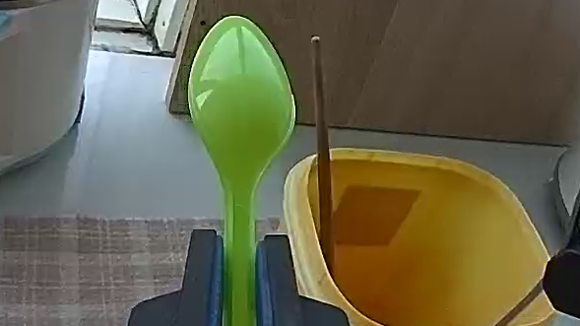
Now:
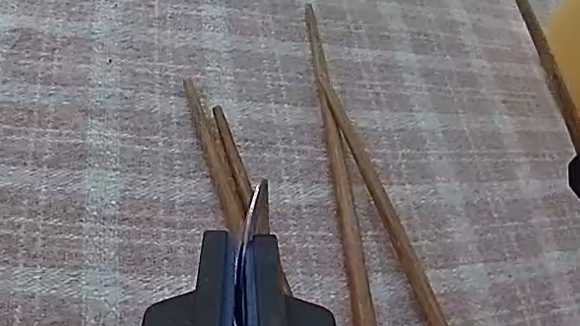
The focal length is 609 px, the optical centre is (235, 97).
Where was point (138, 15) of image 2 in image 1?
out of view
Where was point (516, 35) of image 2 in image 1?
hidden
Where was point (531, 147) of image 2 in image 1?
out of view
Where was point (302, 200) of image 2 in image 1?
out of view
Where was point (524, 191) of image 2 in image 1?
out of view
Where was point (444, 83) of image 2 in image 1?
out of view
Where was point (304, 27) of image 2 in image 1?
out of view
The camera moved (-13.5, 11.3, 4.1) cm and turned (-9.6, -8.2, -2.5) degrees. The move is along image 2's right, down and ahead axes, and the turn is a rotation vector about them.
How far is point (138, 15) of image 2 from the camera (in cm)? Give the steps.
Match in image 1: out of view, so can't triangulate
Depth by eye ≈ 27.1 cm
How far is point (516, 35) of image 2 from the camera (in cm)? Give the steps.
Match in image 1: hidden, so can't triangulate
Depth by eye ≈ 33.9 cm
